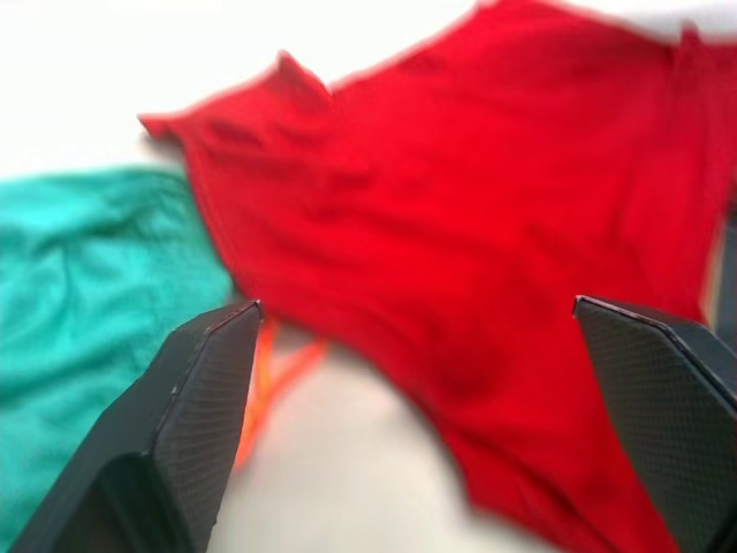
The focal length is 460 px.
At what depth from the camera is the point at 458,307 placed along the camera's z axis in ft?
0.700

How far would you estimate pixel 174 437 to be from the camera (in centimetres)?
5.9

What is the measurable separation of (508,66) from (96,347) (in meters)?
0.311

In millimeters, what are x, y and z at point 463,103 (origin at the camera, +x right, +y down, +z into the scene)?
(61, -111, 292)

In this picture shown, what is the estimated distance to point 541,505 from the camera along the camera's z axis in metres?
0.167

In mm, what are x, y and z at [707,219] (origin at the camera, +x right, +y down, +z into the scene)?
(190, -31, 250)

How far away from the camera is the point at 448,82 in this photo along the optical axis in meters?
0.307

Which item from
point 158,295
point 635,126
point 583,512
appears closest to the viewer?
point 583,512

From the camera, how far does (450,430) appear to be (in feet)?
0.607

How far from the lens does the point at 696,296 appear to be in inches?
8.17

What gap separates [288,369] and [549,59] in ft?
0.954

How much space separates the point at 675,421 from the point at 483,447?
0.397 ft

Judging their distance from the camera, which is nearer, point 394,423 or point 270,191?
point 394,423

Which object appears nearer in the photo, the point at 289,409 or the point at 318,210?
the point at 289,409

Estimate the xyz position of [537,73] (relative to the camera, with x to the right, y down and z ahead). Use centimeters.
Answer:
(11.9, -14.3, 31.8)

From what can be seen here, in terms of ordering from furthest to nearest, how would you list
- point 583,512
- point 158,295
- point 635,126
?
point 635,126, point 158,295, point 583,512

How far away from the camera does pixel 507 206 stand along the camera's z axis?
0.780 feet

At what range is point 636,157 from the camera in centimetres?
26.5

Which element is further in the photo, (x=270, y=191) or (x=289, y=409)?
(x=270, y=191)

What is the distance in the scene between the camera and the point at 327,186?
0.256 metres

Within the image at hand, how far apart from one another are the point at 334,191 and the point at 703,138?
0.234 meters

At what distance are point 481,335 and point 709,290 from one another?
129mm

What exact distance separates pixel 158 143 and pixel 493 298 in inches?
9.59
